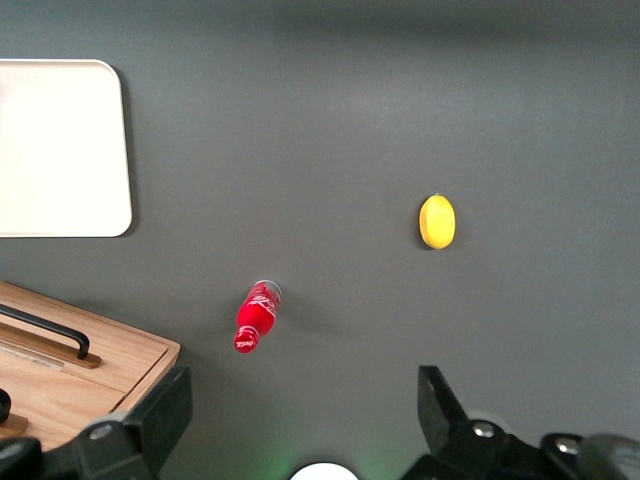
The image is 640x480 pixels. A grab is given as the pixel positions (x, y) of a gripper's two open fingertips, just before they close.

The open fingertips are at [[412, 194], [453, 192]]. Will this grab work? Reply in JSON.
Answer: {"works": false, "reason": "slips"}

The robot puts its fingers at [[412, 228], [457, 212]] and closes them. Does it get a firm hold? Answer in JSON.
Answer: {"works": true}

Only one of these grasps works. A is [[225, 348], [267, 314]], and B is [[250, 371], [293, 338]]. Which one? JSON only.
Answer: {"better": "A", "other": "misses"}

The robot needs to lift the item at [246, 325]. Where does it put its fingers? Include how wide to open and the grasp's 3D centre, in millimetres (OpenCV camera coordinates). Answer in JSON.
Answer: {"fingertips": [[229, 324], [269, 341]], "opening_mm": 55, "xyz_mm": [-96, 118, 494]}

